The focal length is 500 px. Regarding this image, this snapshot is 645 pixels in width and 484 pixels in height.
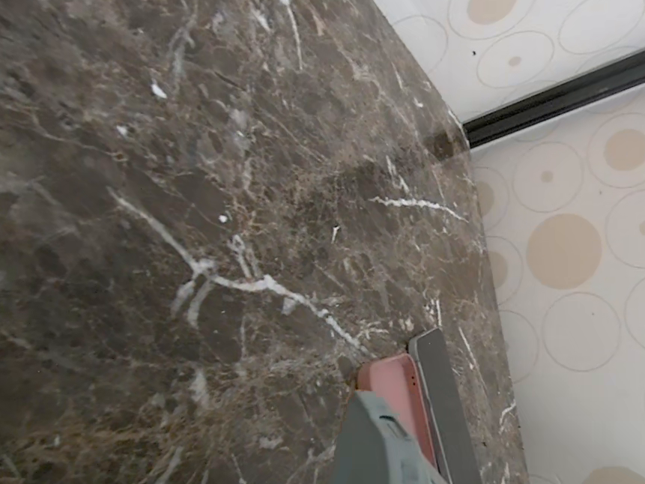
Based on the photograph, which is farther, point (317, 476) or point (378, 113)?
point (378, 113)

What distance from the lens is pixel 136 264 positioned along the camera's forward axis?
0.20 m

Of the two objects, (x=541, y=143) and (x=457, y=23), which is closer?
(x=457, y=23)

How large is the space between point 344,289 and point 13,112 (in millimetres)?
195

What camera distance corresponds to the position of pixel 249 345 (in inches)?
9.43

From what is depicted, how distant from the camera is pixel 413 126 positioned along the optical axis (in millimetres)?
532

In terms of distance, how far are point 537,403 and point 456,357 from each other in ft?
0.93

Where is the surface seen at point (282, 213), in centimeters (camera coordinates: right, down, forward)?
(-2.1, -1.3, 29.1)

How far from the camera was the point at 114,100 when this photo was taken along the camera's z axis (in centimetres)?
21.7

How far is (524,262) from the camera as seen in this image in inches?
28.53

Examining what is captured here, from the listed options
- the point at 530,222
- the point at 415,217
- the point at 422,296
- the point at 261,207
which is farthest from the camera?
the point at 530,222

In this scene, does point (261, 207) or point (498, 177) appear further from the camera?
point (498, 177)

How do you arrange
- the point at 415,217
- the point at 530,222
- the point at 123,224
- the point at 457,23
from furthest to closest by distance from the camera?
the point at 530,222, the point at 457,23, the point at 415,217, the point at 123,224

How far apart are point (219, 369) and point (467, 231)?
45.8cm

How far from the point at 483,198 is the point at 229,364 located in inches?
25.45

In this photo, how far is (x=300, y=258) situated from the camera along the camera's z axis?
293mm

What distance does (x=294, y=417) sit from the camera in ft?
0.82

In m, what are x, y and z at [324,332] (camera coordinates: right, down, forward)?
(0.003, 0.050, 0.292)

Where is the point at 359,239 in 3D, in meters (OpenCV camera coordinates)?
(0.029, -0.001, 0.363)

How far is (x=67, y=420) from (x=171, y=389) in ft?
0.13

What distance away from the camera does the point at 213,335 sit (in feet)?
0.73

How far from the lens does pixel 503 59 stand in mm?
677

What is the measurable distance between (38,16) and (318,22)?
0.23 meters
